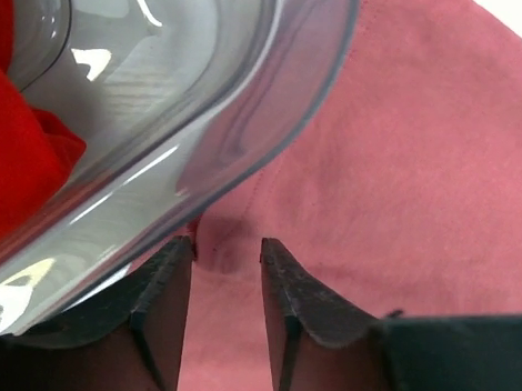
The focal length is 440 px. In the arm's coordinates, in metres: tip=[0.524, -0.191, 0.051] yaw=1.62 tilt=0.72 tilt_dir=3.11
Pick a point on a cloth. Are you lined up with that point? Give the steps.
Cloth: pixel (432, 193)
Spot straight below the gripper: (223, 228)
Offset right in the image ≈ 0.085 m
Offset up in the image ≈ 0.012 m
Image right, in the arm's axes = (cos(yaw), sin(yaw)) = (cos(1.62), sin(1.62)) = (-0.049, 0.999)
Image up, in the arm's axes = (-sin(yaw), cos(yaw)) = (-0.999, -0.049)
Move = offset right * image right + offset up * image up = 0.085 * (-0.049, 0.999) + 0.012 * (-0.999, -0.049) = (-0.016, 0.084) m
Goal = tip + move = (0.524, -0.191) + (-0.016, 0.084) = (0.508, -0.107) m
Distance to move = sqrt((-0.016)^2 + 0.084^2) = 0.086 m
Lined up (within 0.02 m)? 0.086 >= 0.02, so no
